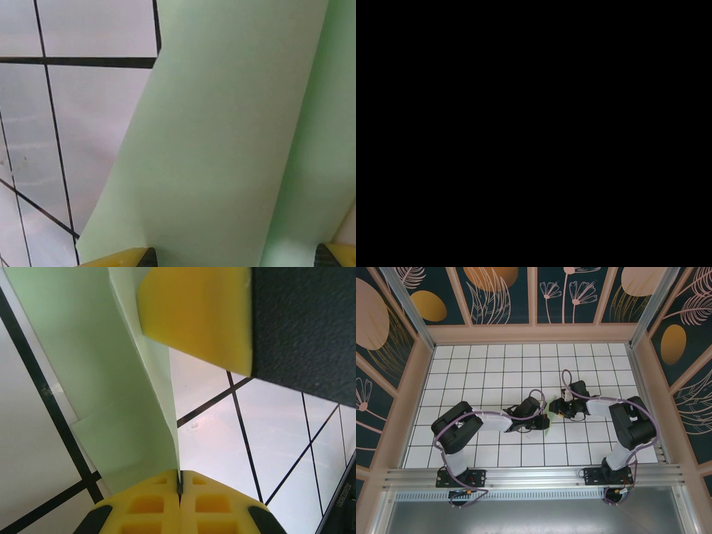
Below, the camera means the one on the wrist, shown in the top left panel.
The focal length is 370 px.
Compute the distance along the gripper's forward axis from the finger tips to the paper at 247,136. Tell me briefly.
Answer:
Looks like 0.7 centimeters.
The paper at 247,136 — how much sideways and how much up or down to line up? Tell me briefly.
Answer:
About 0.2 centimeters right and 3.4 centimeters up.
